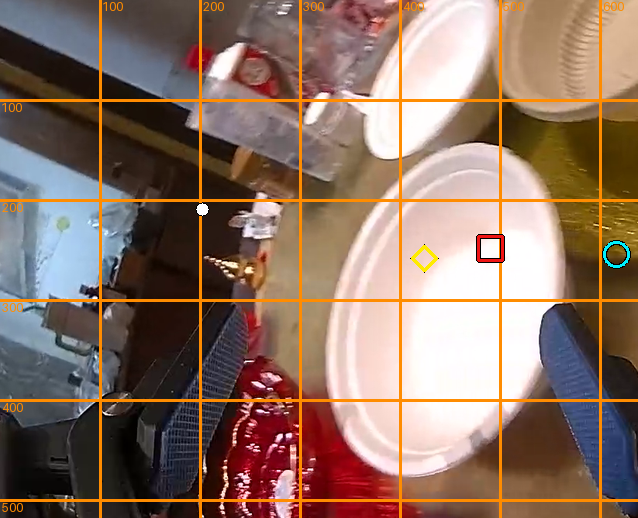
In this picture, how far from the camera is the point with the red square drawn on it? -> 0.226m
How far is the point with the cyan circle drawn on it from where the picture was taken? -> 0.185m
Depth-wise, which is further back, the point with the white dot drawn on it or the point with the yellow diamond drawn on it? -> the point with the white dot drawn on it
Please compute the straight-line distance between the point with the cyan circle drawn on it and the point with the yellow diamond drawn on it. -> 0.104m
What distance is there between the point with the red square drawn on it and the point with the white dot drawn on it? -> 1.464m
